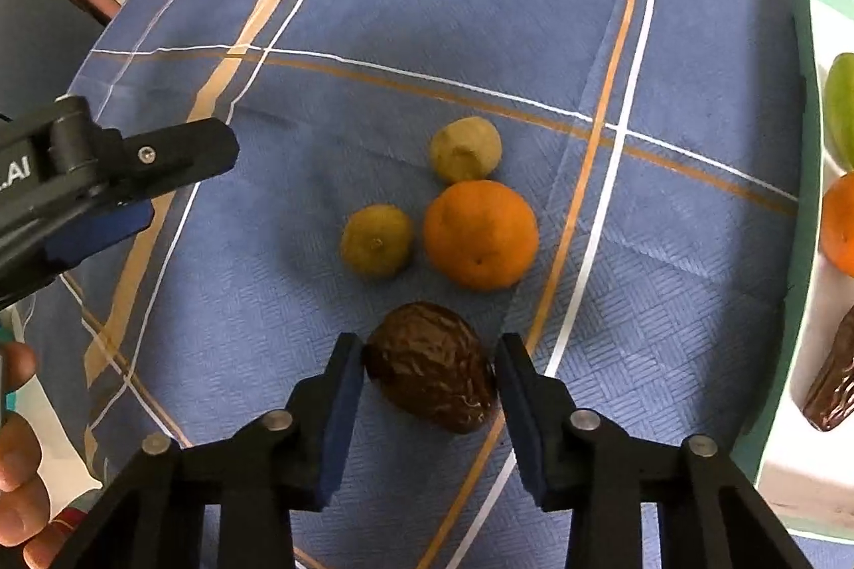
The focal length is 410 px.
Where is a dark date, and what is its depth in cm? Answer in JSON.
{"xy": [425, 357], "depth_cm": 11.1}
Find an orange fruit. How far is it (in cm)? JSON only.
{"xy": [480, 231], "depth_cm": 11.6}
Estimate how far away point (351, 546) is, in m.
0.125
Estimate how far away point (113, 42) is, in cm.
35.2
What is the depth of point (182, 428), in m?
0.164
